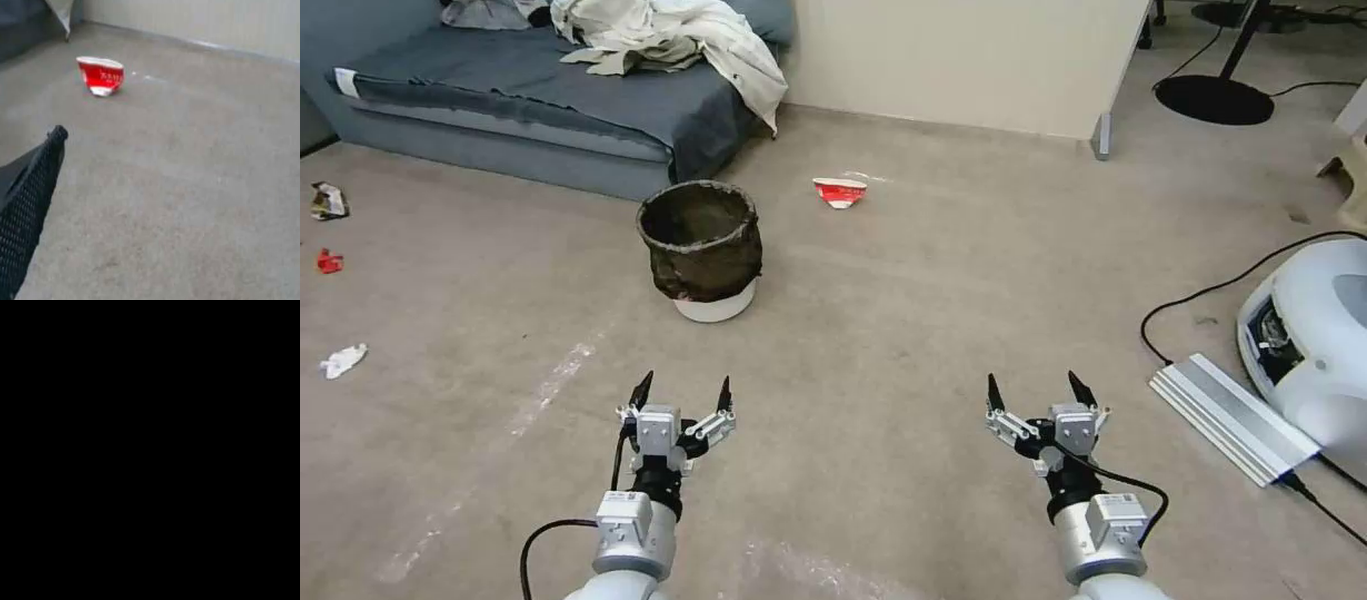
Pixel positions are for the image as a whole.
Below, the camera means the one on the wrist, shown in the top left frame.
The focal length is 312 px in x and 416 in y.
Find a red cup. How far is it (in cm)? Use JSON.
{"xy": [101, 74], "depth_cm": 100.0}
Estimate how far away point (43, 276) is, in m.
0.495
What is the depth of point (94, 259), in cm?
52.8
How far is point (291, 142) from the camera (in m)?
0.874
